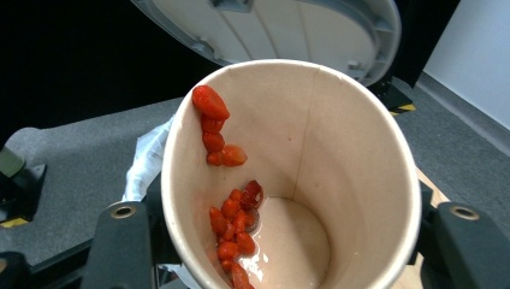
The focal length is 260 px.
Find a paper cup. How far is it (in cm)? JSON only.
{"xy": [312, 127], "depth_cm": 12.5}
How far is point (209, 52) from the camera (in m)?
0.28
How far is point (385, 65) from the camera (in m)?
0.19
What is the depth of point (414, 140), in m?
1.35
